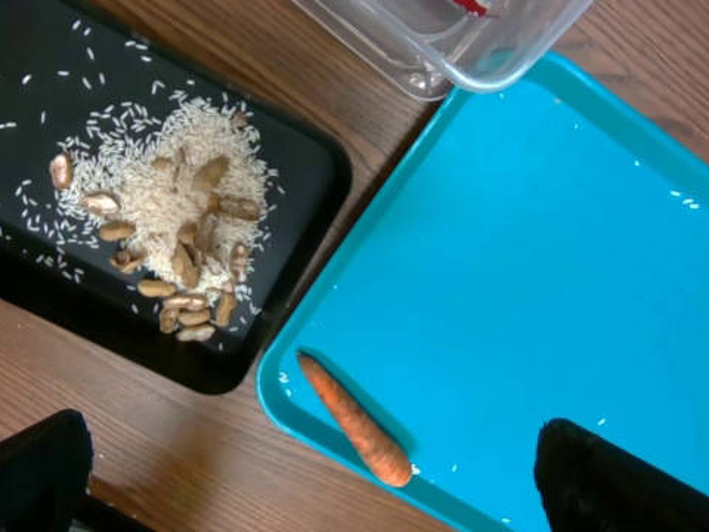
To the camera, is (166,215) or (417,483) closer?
(166,215)

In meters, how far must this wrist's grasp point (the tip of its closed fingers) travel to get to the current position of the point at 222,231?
0.232

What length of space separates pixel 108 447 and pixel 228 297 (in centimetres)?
17.2

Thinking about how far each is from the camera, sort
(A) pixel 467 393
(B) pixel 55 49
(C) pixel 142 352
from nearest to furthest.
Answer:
(B) pixel 55 49
(C) pixel 142 352
(A) pixel 467 393

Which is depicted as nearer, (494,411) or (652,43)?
(652,43)

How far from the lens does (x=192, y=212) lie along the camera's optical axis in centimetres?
29.5

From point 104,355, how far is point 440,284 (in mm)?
252

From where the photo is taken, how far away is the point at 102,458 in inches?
14.67

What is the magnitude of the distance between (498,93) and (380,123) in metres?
0.072

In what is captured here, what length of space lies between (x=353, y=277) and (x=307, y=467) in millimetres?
167

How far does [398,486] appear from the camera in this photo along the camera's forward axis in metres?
0.370

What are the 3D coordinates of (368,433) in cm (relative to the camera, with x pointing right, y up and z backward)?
(0.9, -12.0, -34.5)

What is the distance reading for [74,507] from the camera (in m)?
0.087

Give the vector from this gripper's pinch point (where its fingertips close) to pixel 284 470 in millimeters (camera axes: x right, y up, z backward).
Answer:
(-48, -131, -286)

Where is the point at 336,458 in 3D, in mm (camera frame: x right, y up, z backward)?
(-14, -144, -357)

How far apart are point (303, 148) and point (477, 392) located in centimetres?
21.5

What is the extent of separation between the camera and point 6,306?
32.7cm

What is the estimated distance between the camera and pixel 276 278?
327mm

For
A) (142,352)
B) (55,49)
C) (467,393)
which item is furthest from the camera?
(467,393)

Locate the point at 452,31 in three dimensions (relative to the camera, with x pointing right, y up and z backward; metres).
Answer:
(0.056, 0.135, -0.281)

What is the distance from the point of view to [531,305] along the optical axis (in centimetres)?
34.0

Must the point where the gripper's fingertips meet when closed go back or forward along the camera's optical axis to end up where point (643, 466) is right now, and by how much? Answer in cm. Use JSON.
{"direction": "back", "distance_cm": 1.9}

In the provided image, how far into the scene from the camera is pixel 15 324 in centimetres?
33.2

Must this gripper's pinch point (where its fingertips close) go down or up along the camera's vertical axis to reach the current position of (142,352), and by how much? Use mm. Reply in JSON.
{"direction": "down", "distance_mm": 25}

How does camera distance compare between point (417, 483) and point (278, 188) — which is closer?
point (278, 188)

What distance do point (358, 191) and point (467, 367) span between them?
0.150m

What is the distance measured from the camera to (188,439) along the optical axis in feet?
1.211
